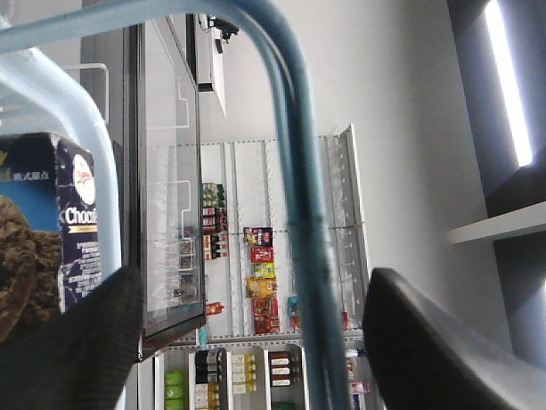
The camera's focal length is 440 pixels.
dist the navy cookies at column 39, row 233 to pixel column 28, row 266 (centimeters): 1.4
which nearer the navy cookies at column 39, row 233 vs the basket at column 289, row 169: basket
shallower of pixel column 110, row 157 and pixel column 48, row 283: pixel column 48, row 283
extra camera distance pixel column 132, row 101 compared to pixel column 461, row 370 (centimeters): 80.9
